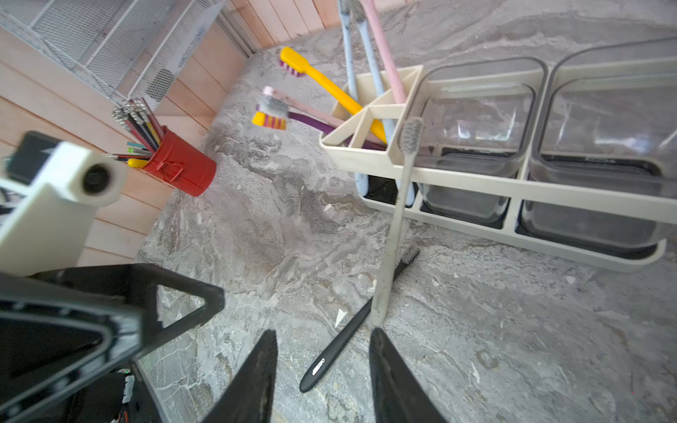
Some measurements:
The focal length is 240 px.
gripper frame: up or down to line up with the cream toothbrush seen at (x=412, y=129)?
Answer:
up
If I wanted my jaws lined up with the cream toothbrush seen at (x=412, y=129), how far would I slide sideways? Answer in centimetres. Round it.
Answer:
7 centimetres right
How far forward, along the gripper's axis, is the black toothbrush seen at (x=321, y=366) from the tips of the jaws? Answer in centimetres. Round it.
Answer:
around 9 centimetres
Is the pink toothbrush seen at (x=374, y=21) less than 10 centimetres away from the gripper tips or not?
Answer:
no
